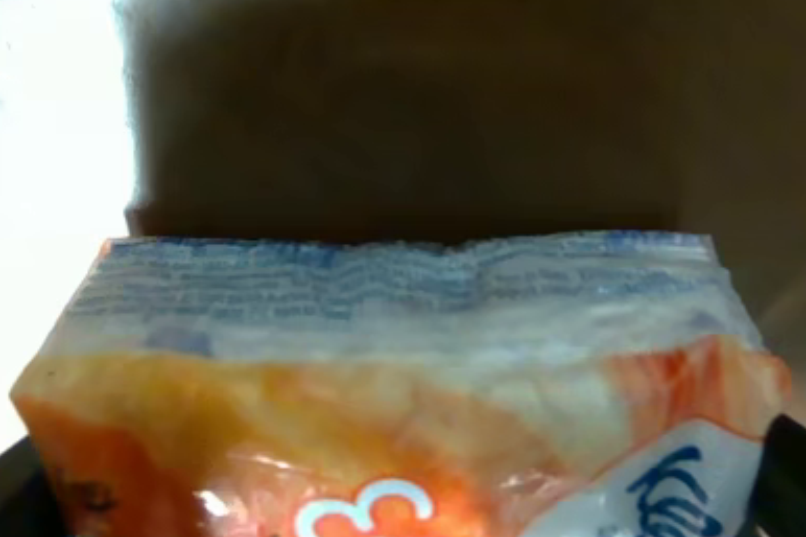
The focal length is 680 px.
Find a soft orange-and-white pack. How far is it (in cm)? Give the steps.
Position in the image: (391, 364)
Endpoints: (11, 391), (786, 391)
Size in the image = 786 - 11 = 775 px
Actual size ≈ 7.6 cm
Depth = focal length × actual size / size in the image = 680 × 7.6 / 775 = 6.7 cm
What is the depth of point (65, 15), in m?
0.070
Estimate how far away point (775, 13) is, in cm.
6.8
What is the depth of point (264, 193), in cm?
8.1
